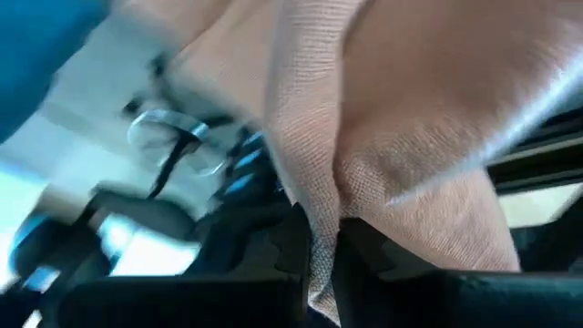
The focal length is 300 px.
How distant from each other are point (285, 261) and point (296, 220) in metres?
0.024

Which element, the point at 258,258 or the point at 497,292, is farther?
the point at 258,258

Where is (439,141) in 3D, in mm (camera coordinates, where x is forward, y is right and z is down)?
(98, 49, -8)

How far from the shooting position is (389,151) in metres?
0.098

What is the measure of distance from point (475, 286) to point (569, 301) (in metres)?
0.012

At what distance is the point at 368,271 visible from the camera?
6.2cm

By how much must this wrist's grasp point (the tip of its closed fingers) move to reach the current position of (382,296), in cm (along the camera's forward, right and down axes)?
(-5.3, 0.7, 0.6)

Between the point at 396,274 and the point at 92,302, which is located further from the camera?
the point at 396,274

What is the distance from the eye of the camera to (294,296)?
0.115 feet

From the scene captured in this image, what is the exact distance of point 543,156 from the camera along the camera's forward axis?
0.707 ft

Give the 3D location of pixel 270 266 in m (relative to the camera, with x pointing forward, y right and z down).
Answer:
(0.060, -0.004, 0.020)

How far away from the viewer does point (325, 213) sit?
0.287 feet

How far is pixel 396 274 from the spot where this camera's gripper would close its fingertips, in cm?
5.3

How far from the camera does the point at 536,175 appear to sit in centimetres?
23.0

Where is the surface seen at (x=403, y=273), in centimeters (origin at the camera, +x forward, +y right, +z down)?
(5.8, 2.2, 2.1)

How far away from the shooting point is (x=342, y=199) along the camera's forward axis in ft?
0.311

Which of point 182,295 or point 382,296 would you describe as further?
point 382,296

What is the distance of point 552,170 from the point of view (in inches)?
8.73

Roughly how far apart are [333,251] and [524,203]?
258 millimetres

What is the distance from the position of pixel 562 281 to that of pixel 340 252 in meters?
0.051

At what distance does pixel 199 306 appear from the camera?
35 millimetres

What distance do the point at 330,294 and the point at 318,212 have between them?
2.7cm

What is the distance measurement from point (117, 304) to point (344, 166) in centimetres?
7.3
